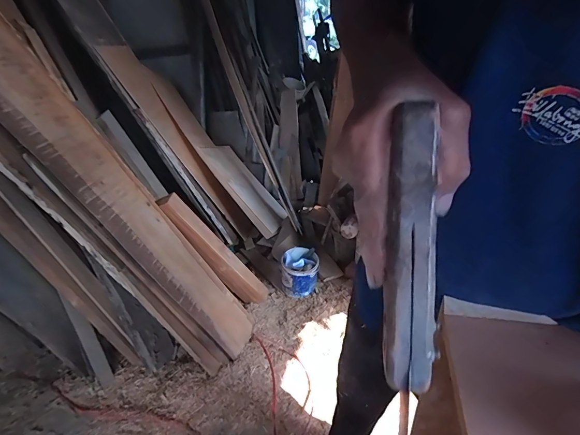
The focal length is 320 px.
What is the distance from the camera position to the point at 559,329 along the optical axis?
274 mm

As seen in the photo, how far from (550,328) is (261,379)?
1.180 m

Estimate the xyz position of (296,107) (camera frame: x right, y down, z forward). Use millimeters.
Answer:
(54, -848, 2468)

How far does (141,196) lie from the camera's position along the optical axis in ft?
3.894

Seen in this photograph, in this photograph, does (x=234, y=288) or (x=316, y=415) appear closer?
(x=316, y=415)

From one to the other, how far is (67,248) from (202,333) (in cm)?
55.5

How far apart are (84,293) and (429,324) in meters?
1.284

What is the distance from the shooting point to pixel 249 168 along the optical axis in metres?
2.338

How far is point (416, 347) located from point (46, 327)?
153.6 cm

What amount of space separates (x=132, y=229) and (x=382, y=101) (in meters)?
1.094

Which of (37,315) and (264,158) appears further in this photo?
(264,158)

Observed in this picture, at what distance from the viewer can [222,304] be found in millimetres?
1376

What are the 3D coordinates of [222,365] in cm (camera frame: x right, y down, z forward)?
(-27.0, 59.8, 128.4)

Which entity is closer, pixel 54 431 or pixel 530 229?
pixel 530 229

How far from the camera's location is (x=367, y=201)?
18.1cm

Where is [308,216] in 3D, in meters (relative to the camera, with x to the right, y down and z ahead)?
(0.123, -0.009, 2.139)

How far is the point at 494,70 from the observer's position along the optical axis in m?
0.183

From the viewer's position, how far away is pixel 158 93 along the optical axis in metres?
1.892

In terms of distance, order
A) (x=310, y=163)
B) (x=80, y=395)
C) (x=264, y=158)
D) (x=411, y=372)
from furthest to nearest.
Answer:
(x=310, y=163) > (x=264, y=158) > (x=80, y=395) > (x=411, y=372)

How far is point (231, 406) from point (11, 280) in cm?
95.9

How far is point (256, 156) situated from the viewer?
93.41 inches

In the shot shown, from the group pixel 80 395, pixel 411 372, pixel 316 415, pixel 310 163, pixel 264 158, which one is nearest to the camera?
pixel 411 372

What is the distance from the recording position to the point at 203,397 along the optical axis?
121.3cm
